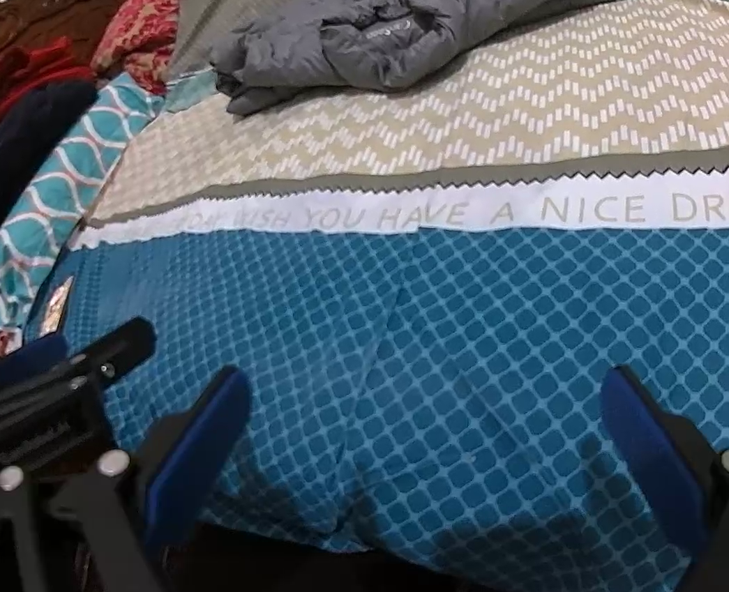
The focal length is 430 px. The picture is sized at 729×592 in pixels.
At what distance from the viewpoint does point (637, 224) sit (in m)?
0.203

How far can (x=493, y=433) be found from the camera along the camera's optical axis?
0.186m

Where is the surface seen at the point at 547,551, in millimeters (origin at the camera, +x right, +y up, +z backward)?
(74, -114, -151)

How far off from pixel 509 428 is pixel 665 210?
15.1cm

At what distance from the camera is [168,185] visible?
53.7cm

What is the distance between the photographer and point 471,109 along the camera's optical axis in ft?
1.075

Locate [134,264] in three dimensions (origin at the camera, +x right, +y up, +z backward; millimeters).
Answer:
(-271, 30, -452)

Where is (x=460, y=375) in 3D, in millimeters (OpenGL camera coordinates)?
(47, -40, -209)

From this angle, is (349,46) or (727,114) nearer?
(727,114)

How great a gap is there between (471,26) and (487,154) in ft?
0.568

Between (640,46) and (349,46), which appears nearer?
(640,46)

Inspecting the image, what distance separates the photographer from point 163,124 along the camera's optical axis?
74.6 centimetres

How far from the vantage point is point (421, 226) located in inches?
10.91

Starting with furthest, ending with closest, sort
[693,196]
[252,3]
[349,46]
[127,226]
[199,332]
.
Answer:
1. [252,3]
2. [127,226]
3. [349,46]
4. [199,332]
5. [693,196]

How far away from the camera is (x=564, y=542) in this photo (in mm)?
148

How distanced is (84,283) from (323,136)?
394 mm

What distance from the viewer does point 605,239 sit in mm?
209

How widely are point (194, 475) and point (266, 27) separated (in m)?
0.562

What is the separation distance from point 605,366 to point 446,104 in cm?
27.0

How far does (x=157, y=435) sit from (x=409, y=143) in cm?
31.3

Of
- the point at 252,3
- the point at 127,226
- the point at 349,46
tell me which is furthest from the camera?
the point at 252,3

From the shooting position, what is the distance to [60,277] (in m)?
0.570

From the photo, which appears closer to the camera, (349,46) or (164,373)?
(164,373)
